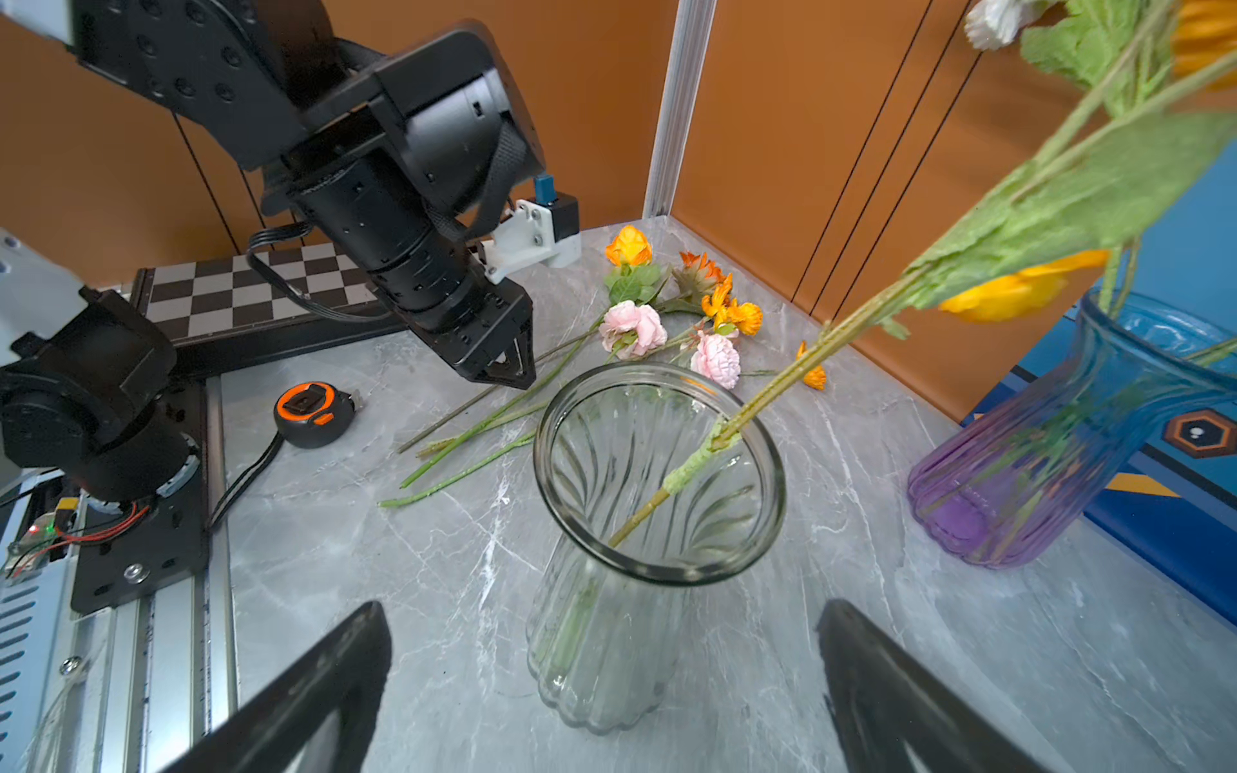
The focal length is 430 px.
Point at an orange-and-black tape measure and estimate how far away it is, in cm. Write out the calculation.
Pixel: (315, 411)
Edge pixels: (300, 384), (329, 442)
Size in the image = √((329 - 300)² + (442 - 384)²) = 65 px
Physical size ≈ 5.8 cm
Distance = focal length × physical size / size in the image = 430 × 5.8 / 65 = 38.4 cm
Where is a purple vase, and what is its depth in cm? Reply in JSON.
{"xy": [1011, 478], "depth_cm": 35.8}
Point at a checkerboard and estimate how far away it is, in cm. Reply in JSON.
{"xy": [203, 299], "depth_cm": 46.7}
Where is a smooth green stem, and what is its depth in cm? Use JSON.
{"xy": [496, 455], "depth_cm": 41.7}
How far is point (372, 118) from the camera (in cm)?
20.2
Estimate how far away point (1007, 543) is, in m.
0.372
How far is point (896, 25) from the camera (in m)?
0.502
